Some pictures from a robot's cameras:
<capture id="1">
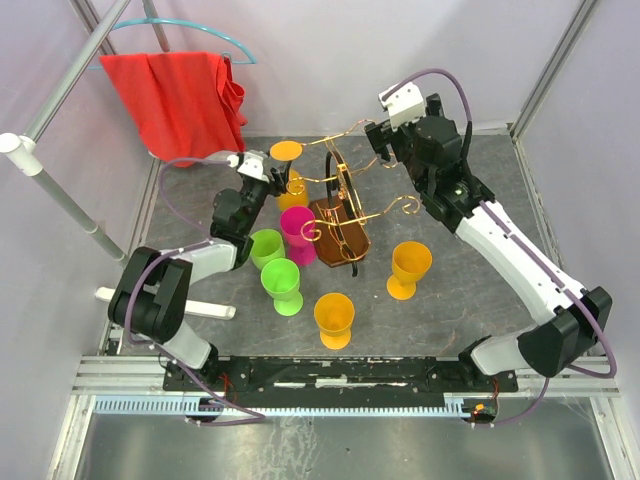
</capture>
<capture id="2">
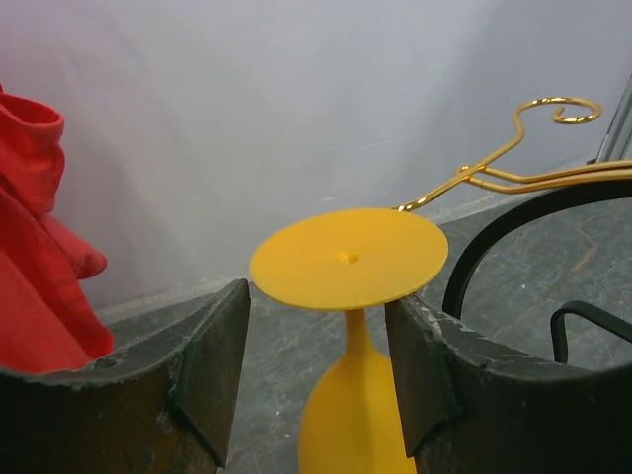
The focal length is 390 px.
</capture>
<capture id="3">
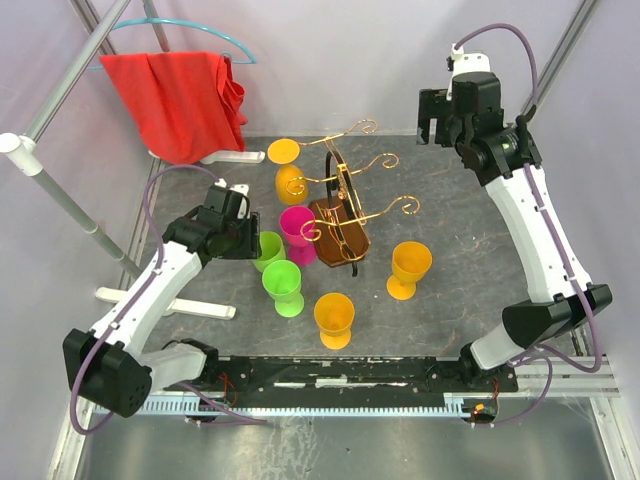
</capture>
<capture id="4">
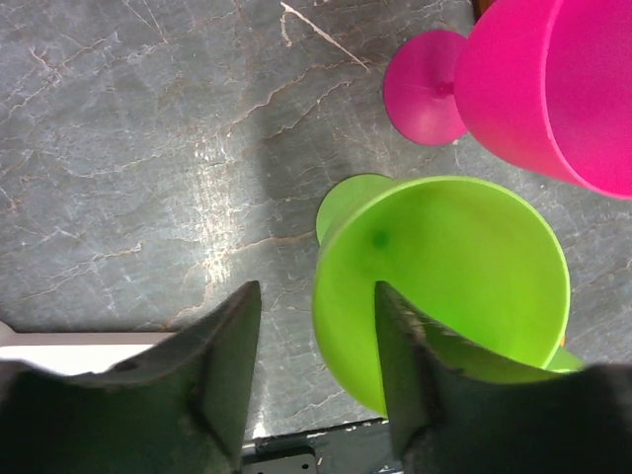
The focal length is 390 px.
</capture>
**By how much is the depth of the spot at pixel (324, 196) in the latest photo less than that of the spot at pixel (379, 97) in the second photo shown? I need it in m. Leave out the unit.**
0.177

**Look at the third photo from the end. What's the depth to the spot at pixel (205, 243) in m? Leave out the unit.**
0.470

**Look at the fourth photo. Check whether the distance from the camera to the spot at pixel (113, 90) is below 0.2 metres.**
nope

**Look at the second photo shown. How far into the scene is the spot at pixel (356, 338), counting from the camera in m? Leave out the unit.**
0.162

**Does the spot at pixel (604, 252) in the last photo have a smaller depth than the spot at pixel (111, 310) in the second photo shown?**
yep

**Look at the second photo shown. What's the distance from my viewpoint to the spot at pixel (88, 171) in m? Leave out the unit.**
0.379

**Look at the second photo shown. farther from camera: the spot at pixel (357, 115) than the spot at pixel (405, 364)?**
yep

